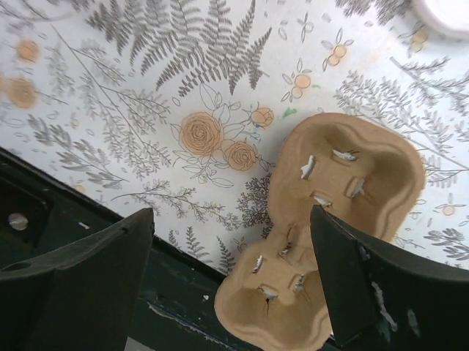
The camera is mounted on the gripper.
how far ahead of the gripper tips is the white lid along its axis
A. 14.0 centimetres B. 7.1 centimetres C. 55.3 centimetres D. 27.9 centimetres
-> A
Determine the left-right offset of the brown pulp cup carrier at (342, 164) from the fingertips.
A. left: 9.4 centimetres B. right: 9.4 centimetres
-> B
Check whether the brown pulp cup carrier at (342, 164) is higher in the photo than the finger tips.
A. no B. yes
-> B
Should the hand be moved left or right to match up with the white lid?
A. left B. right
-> B
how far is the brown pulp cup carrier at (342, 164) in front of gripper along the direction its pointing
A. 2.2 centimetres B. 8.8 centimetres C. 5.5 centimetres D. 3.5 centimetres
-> B
